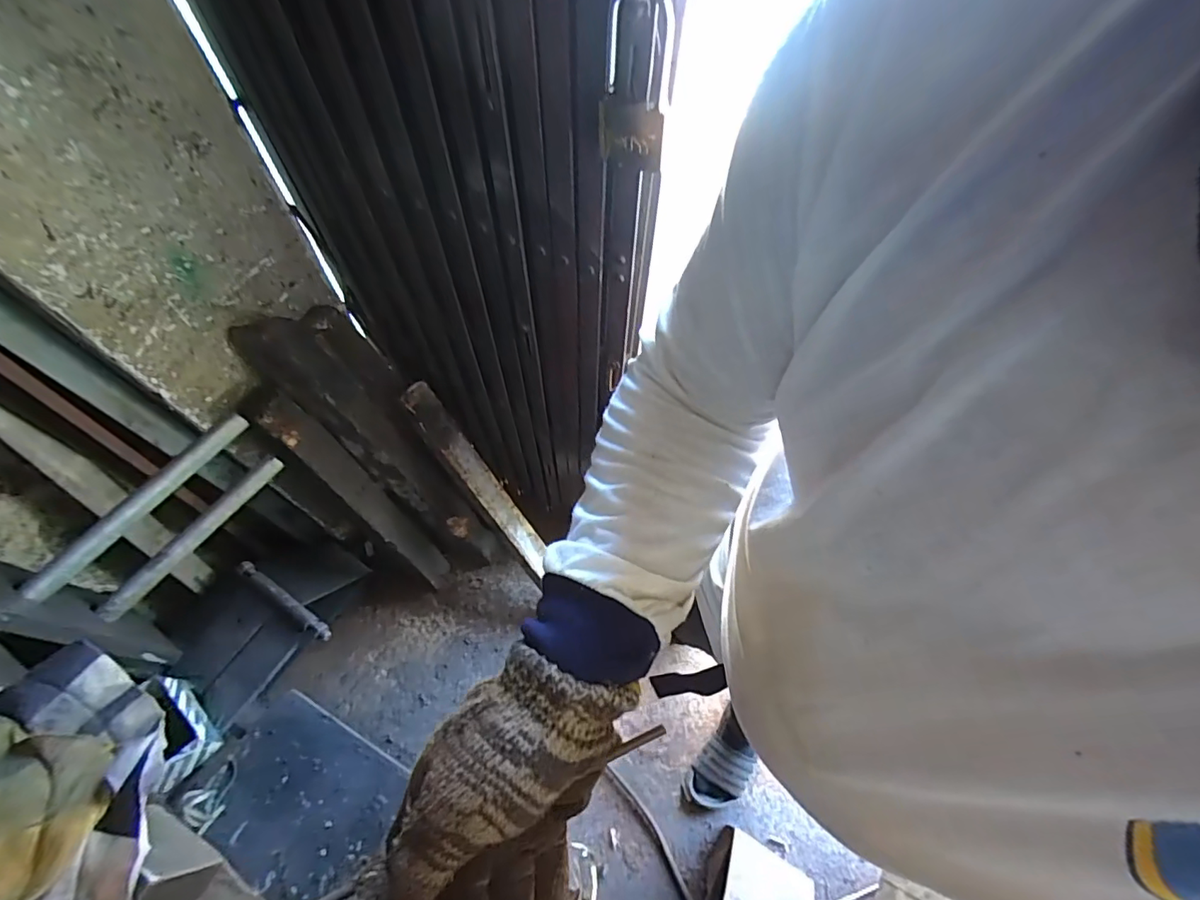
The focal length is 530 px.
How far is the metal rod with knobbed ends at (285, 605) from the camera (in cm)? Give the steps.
Edge pixels: (239, 563), (330, 638)
Actual span ~ 19.2 cm
Span in pixels = sqrt((330 - 239)**2 + (638 - 563)**2) = 118 px
Depth = focal length * actual span / span in pixels = 530 * 19.2 / 118 = 86.2 cm
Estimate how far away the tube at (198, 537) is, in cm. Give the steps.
Edge pixels: (101, 619), (278, 461)
Actual span ~ 30.9 cm
Span in pixels = sqrt((278 - 101)**2 + (619 - 461)**2) = 237 px
Depth = focal length * actual span / span in pixels = 530 * 30.9 / 237 = 69.1 cm
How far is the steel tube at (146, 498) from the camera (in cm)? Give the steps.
Edge pixels: (24, 600), (241, 417)
Actual span ~ 31.9 cm
Span in pixels = sqrt((241 - 24)**2 + (600 - 417)**2) = 284 px
Depth = focal length * actual span / span in pixels = 530 * 31.9 / 284 = 59.5 cm
